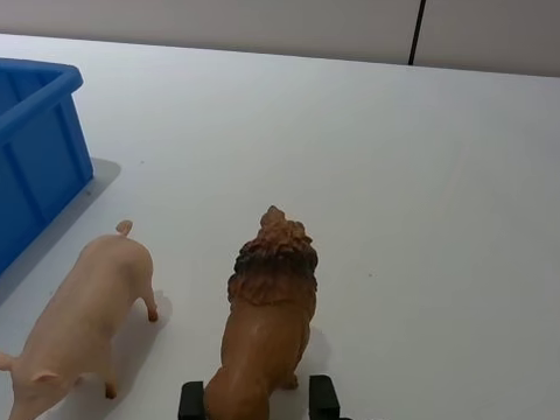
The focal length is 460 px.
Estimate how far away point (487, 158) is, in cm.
31.4
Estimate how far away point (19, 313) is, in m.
0.238
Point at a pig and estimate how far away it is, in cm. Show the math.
Position in the image: (68, 342)
Opposite edges: (8, 416), (152, 268)
Apparent size = √((152 - 8)² + (416 - 268)²) = 206 px
True size ≈ 8.2 cm
Distance from the camera = focal length · true size / apparent size = 460 · 8.2 / 206 = 18.3 cm
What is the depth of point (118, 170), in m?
0.328
